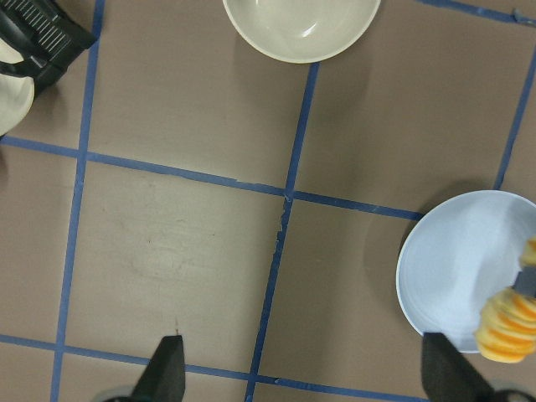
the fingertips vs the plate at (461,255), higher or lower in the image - lower
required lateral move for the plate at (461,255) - right
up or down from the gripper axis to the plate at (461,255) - down
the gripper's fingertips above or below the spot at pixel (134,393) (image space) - above
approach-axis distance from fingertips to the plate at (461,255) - 313 millimeters
